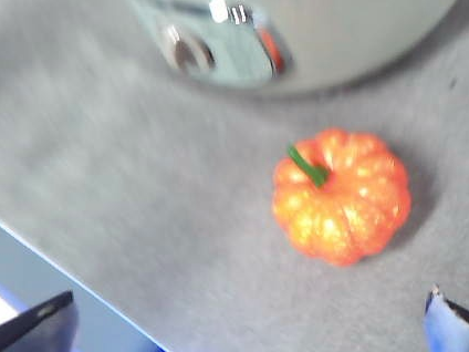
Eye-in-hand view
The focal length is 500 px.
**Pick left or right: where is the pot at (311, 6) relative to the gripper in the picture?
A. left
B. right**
B.

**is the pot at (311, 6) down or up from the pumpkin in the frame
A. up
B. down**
A.

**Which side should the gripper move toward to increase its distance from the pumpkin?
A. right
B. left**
B.

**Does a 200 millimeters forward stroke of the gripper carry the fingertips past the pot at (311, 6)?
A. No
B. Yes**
B.

